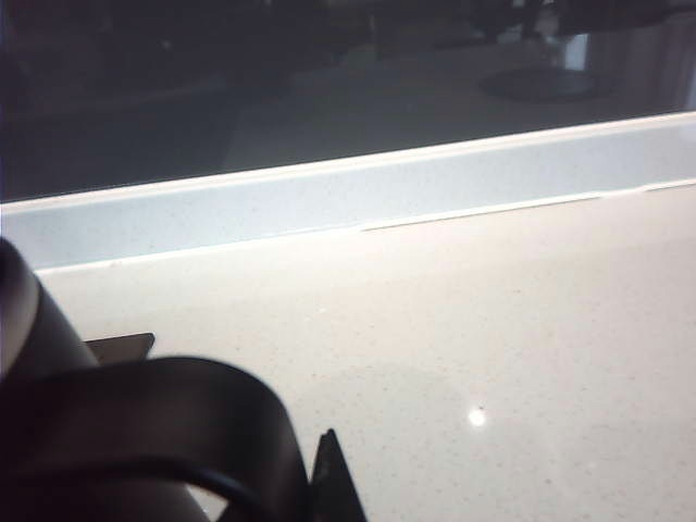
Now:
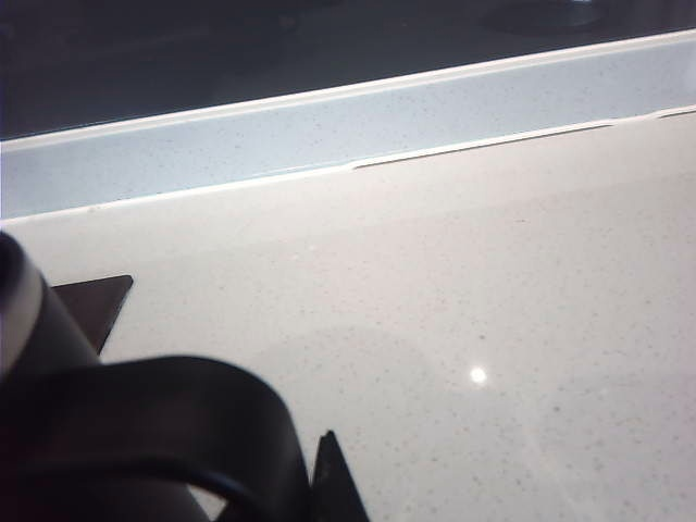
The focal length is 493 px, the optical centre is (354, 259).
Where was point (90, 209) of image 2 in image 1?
[113, 263]
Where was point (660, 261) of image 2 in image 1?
[644, 335]
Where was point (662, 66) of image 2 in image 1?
[648, 146]
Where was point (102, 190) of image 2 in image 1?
[125, 246]
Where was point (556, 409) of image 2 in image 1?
[546, 478]
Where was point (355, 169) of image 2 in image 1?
[362, 231]
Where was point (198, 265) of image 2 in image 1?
[215, 324]
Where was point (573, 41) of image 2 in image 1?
[565, 122]
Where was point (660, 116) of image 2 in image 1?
[646, 190]
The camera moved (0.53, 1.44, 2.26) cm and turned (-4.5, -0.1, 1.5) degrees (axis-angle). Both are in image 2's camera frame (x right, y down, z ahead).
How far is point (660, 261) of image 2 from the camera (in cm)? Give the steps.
In image 1: (644, 335)
Lens distortion: small
Without the rotation = (644, 335) rotated by (4.5, 0.1, -1.5) degrees = (644, 288)
Shift in y = 288 - 261 = 27 px
Pixels from centre = 288 - 259 = 29 px
Depth = (focal length · move down - pixels from centre · move ahead) / shift = (493 · 1.44 - 29 · 2.26) / 27 = (709.92 - 65.54) / 27 = 644.38 / 27 = 23.9 cm
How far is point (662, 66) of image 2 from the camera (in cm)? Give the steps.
In image 1: (648, 146)
Lens distortion: small
Without the rotation = (648, 146) rotated by (4.5, 0.1, -1.5) degrees = (652, 96)
Shift in y = 96 - 66 = 30 px
Pixels from centre = 96 - 259 = -163 px
Depth = (focal length · move down - pixels from centre · move ahead) / shift = (493 · 1.44 - (-163) · 2.26) / 30 = (709.92 - (-368.38)) / 30 = 1078.3 / 30 = 35.9 cm
